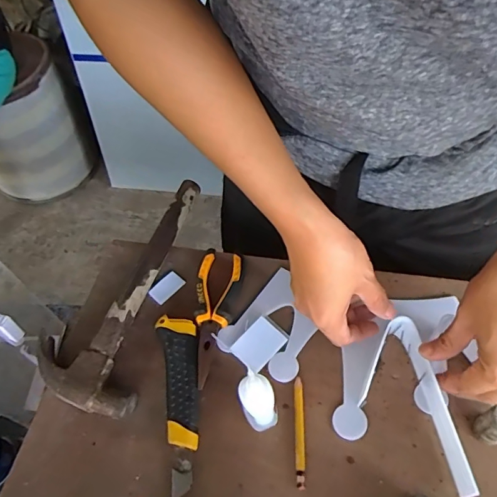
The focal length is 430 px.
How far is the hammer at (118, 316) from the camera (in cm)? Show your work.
Edge pixels: (185, 180), (114, 418)
True size across the line of sight ~ 28.4 cm
Size in the image = sqrt((185 - 114)**2 + (418 - 180)**2) = 248 px
Depth = focal length * true size / size in the image = 430 * 28.4 / 248 = 49.2 cm
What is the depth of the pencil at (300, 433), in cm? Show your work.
Edge pixels: (297, 376), (301, 489)
True size across the line of sight ~ 10.6 cm
Size in the image = sqrt((301 - 297)**2 + (489 - 376)**2) = 113 px
Depth = focal length * true size / size in the image = 430 * 10.6 / 113 = 40.3 cm
